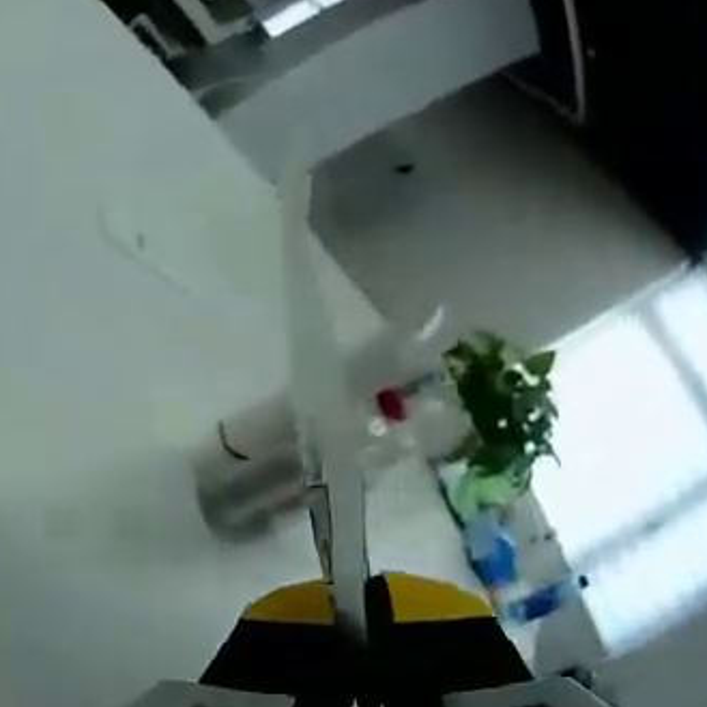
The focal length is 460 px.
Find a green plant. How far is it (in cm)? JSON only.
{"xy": [499, 383], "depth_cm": 96.1}
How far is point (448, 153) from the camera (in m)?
3.088
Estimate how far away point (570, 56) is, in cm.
248.3
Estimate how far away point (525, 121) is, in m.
2.999
